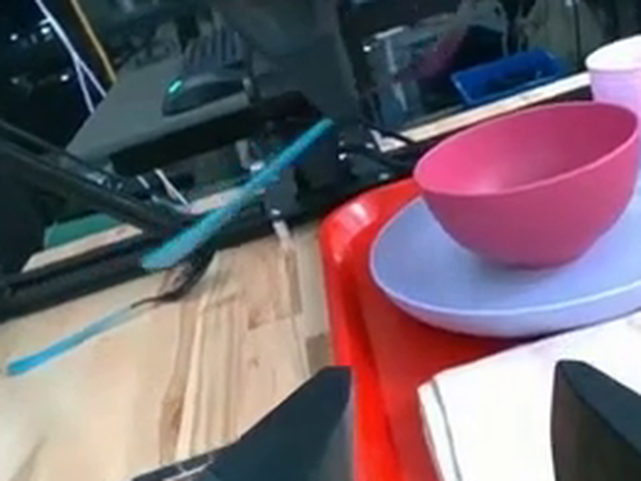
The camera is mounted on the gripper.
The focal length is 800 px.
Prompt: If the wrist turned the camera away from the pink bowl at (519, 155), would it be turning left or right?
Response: left

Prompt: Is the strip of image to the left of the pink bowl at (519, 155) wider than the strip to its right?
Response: yes

